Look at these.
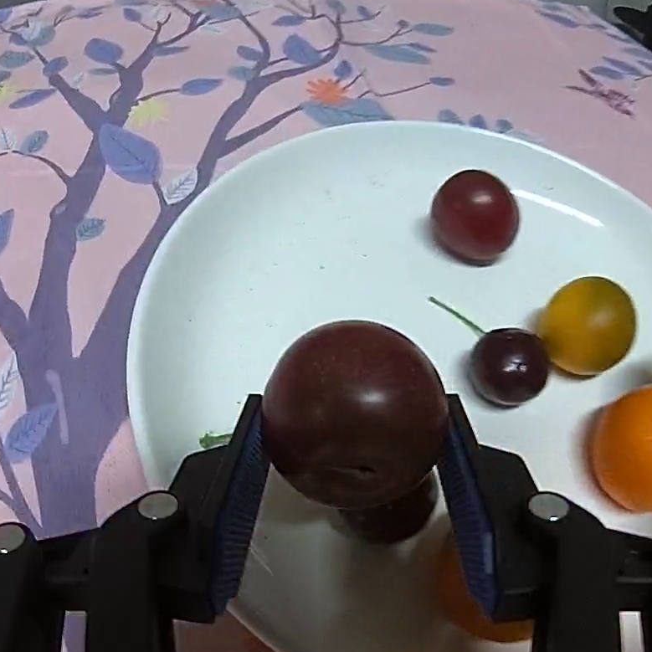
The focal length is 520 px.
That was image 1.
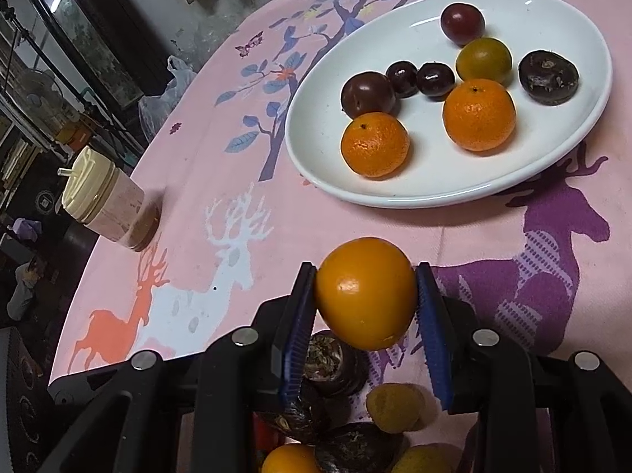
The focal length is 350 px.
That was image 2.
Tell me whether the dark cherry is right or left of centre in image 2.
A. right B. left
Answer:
A
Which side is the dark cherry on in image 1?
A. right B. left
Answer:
A
